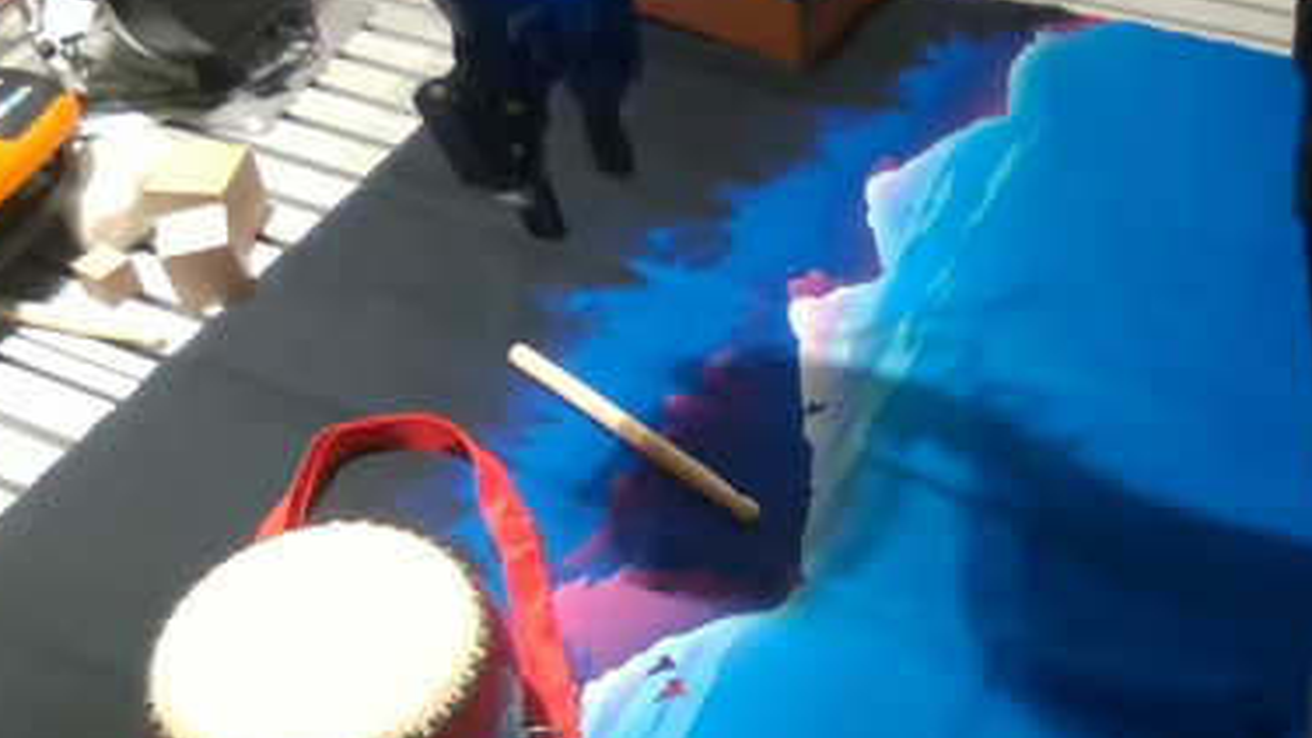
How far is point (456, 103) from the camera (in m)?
0.728
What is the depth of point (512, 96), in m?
0.764
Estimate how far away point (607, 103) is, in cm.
82.1
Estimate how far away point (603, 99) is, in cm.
82.1
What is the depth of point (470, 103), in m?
0.735
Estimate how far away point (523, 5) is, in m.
0.724
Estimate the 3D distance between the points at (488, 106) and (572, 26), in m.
0.056
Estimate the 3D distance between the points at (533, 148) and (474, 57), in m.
0.054
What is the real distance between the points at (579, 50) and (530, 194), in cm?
7.3
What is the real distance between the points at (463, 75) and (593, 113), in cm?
10.4
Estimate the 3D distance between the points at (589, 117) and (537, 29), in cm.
7.8
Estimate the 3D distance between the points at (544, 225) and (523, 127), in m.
0.055
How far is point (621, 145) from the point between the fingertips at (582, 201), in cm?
3.5
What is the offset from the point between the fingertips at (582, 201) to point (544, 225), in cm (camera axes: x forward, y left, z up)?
-3.1, 1.5, -1.8
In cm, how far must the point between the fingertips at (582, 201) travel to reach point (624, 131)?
4.2
